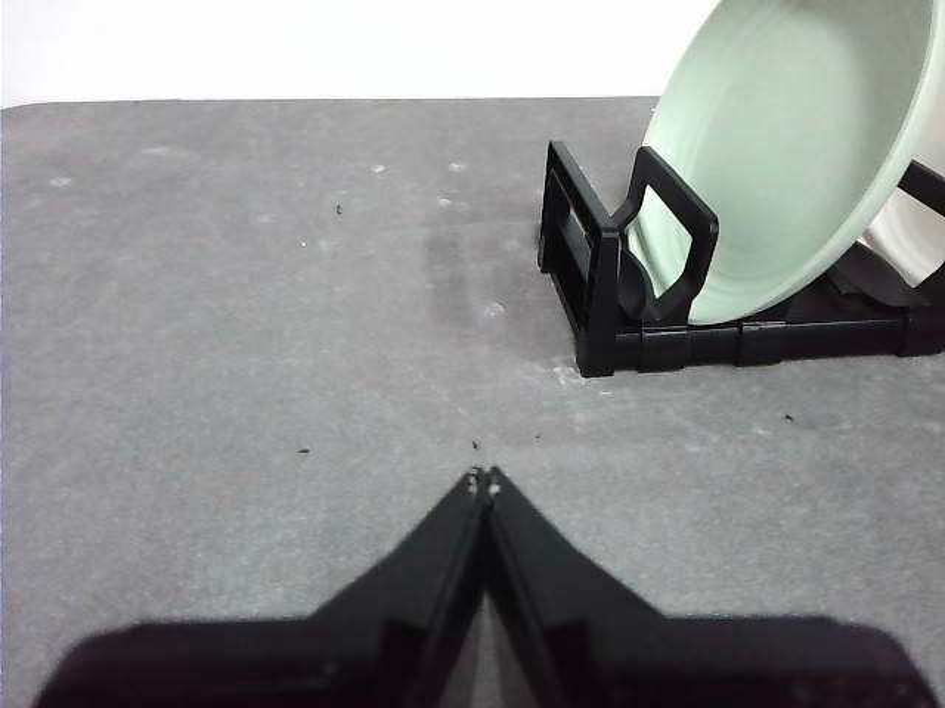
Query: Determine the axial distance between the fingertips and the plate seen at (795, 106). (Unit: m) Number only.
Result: 0.242
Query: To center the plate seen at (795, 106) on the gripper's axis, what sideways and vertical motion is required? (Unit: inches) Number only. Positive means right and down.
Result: 6.1, -2.8
